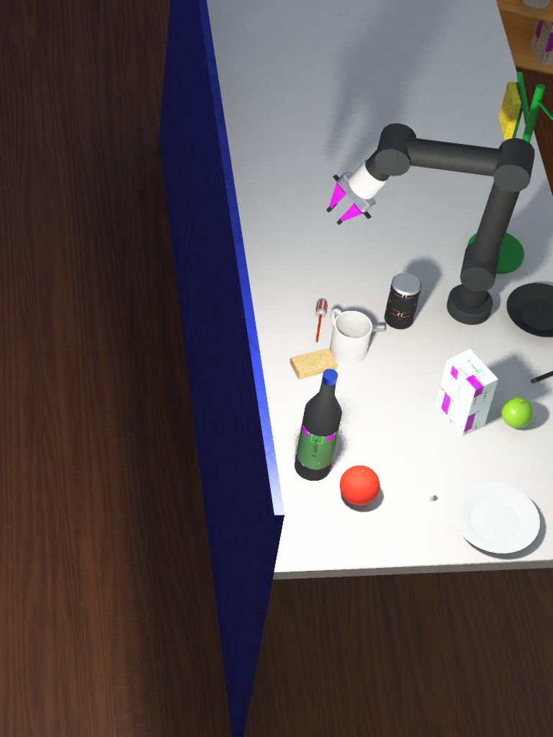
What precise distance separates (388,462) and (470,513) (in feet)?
0.679

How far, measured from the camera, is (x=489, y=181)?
15.965 ft

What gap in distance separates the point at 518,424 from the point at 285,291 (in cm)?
61.4

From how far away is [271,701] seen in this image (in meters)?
4.666

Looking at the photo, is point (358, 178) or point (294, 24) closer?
point (358, 178)

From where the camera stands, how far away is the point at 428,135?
16.230ft

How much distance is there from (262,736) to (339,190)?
4.075 feet

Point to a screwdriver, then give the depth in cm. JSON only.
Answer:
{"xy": [320, 314], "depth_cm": 451.5}

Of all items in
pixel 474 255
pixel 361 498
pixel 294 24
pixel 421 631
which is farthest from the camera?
pixel 294 24

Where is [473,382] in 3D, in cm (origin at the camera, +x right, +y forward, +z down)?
(41.0, 424.8, 2.9)

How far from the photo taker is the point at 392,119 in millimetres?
4970

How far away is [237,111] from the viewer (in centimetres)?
493.1

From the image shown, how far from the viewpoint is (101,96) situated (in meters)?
5.902

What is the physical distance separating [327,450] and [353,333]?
0.412 meters

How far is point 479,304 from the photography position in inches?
178.87

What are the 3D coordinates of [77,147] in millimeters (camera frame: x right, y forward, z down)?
(-561, 5755, -622)

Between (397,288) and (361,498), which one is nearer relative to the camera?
(361,498)

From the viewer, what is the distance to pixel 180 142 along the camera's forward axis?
5.301 m
